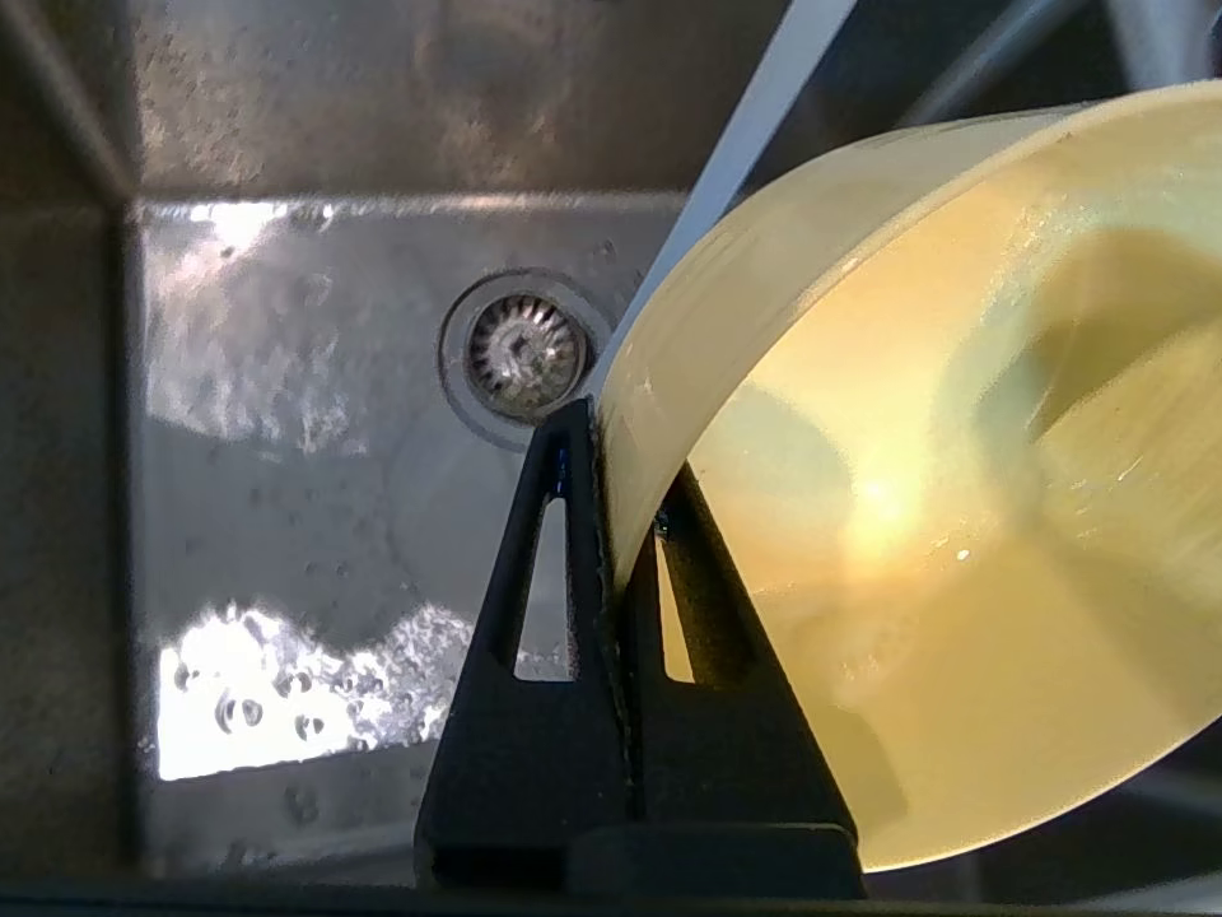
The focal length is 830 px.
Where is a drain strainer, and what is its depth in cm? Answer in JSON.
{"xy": [526, 326], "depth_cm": 48.8}
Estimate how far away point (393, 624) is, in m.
0.445
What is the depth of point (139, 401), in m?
0.438
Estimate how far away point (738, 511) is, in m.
0.162
